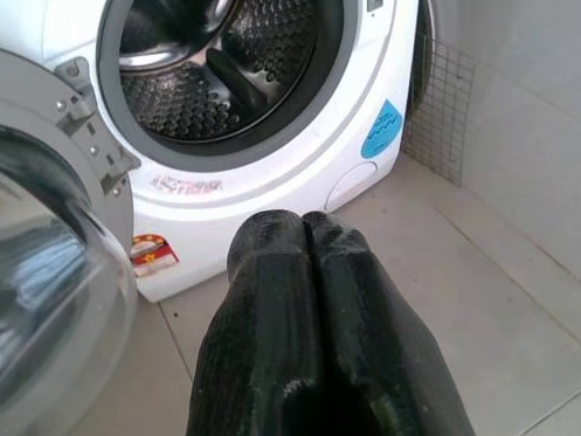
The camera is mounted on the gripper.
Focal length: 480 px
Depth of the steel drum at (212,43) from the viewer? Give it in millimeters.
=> 944mm.
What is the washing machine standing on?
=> The washing machine is standing on a light tiled floor.
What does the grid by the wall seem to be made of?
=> Thin metal wire.
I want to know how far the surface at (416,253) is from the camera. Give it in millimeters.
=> 899mm.
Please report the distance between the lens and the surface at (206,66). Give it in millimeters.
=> 953mm.
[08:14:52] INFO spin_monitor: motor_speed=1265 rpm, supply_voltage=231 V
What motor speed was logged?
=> The logged motor speed was 1265 rpm.
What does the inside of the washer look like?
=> The inner surface is covered in a pattern of small round dimples or holes.
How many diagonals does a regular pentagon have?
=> A regular pentagon has five diagonals.
